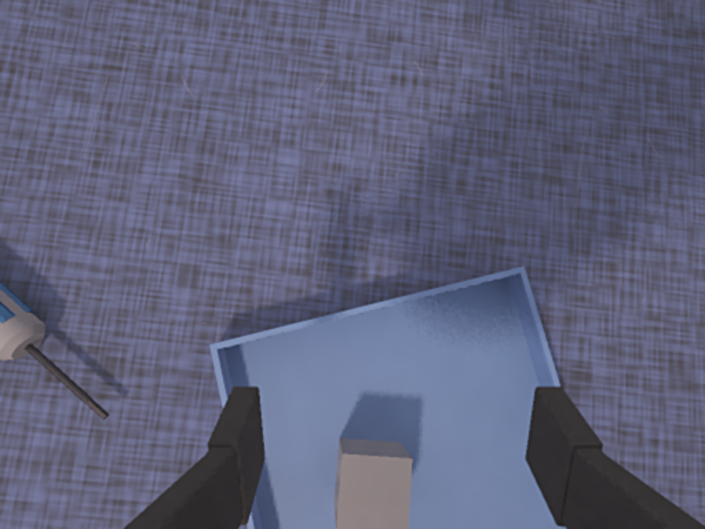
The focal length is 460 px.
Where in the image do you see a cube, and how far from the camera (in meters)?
[372, 485], 0.175 meters

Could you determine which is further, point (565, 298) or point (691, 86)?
point (691, 86)

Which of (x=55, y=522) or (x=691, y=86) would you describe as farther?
(x=691, y=86)

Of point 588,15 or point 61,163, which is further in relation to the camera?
point 588,15

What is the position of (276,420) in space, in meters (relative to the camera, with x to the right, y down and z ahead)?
(-0.034, 0.069, 0.203)

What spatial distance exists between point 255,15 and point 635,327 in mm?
246

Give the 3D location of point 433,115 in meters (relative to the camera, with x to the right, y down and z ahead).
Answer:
(0.041, -0.076, 0.233)

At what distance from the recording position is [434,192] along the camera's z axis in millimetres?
227

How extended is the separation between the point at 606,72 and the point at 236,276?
0.724 feet

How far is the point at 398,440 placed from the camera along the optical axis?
0.205 m

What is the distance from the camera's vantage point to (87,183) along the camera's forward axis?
8.48 inches

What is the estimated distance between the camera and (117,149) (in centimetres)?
21.9

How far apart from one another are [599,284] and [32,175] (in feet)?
0.910

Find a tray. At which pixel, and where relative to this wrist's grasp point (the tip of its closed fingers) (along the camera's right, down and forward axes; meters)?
(405, 393), offset (0.012, 0.013, 0.078)

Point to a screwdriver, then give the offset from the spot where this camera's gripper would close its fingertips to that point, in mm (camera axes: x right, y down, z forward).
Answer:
(28, 336), offset (-146, -16, 58)

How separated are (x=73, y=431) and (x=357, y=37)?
230 mm

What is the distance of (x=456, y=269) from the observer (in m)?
0.222

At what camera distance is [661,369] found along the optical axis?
0.222 meters

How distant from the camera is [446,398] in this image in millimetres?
209

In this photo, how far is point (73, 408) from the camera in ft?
0.657
